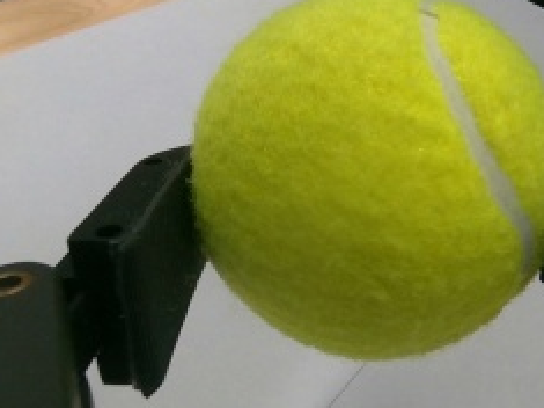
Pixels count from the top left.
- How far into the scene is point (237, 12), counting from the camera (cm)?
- about 41.4 cm
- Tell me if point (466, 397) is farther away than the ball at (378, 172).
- yes
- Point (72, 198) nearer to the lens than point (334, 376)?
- no
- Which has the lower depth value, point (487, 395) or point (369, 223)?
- point (369, 223)
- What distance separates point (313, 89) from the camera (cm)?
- about 7.1 cm
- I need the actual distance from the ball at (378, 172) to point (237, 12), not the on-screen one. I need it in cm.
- about 37.8 cm
